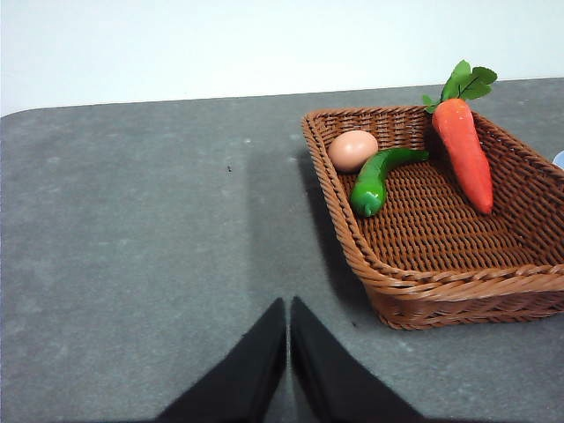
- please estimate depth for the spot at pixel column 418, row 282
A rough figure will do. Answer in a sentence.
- From where the picture was taken, the spot at pixel column 418, row 282 is about 21 cm away.
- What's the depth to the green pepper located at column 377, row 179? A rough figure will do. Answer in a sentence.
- From the lens, the green pepper located at column 377, row 179 is about 36 cm away.
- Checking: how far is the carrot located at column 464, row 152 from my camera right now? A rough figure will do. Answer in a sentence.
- Looking through the camera, the carrot located at column 464, row 152 is about 39 cm away.
